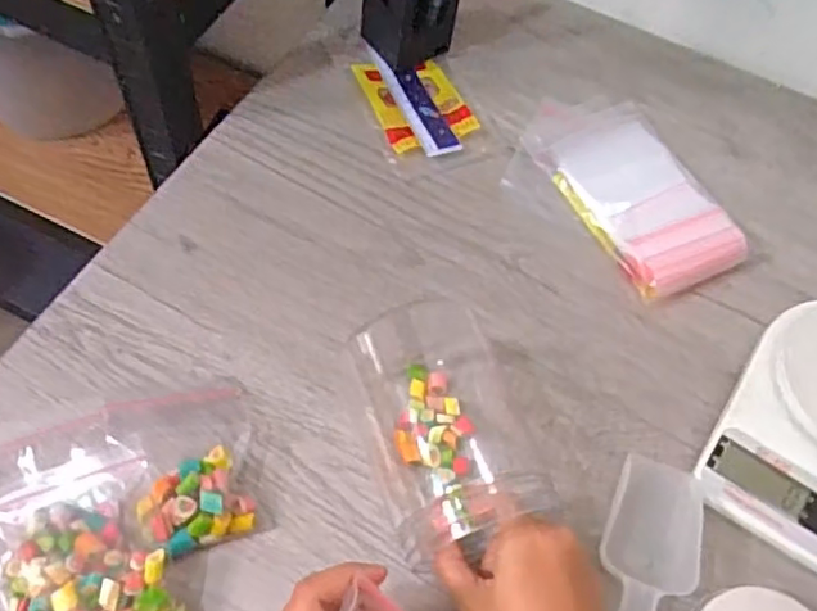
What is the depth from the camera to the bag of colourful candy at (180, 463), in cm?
45.4
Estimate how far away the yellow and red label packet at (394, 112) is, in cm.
62.3
